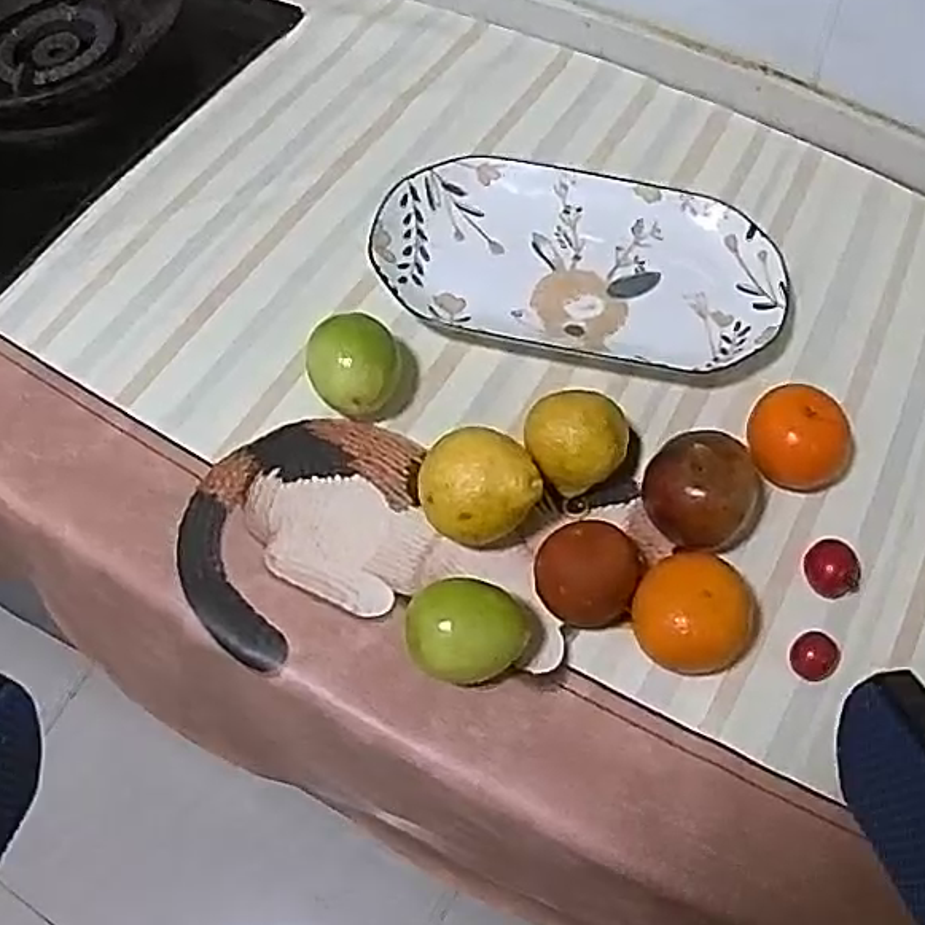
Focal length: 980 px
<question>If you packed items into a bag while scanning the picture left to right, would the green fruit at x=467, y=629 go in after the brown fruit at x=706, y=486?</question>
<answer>No.</answer>
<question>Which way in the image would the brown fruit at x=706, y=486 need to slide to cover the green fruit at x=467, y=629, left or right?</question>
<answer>Left.</answer>
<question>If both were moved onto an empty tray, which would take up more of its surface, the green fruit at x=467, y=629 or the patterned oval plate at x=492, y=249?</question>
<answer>The patterned oval plate.</answer>
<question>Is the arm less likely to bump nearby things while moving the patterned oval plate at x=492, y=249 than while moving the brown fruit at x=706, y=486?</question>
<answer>No.</answer>
